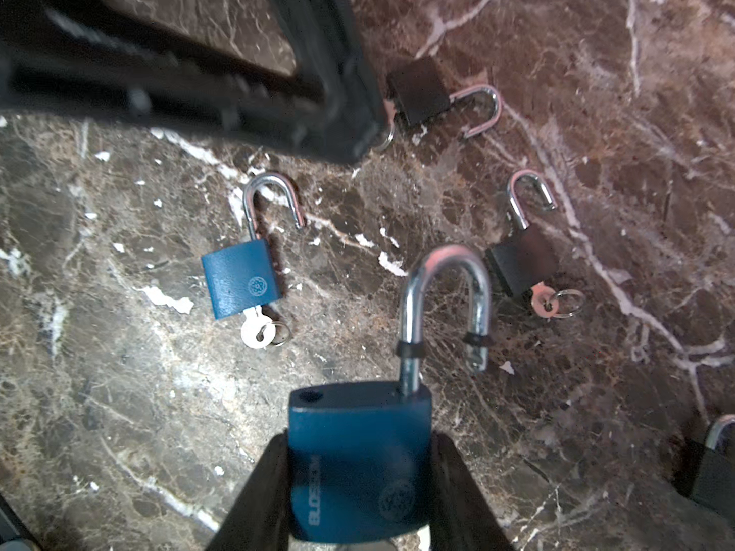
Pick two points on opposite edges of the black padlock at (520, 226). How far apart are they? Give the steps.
True span ≈ 6.9 cm
Opposite edges: (519, 170), (522, 295)
Apparent span = √((522 - 519)² + (295 - 170)²) = 125 px
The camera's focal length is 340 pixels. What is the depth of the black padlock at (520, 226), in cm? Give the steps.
Distance = focal length · true span / apparent span = 340 · 6.9 / 125 = 18.8 cm
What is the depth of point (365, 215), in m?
0.20
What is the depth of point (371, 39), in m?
0.21
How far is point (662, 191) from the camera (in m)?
0.20
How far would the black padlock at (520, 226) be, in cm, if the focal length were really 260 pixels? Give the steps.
Distance = focal length · true span / apparent span = 260 · 6.9 / 125 = 14.4 cm
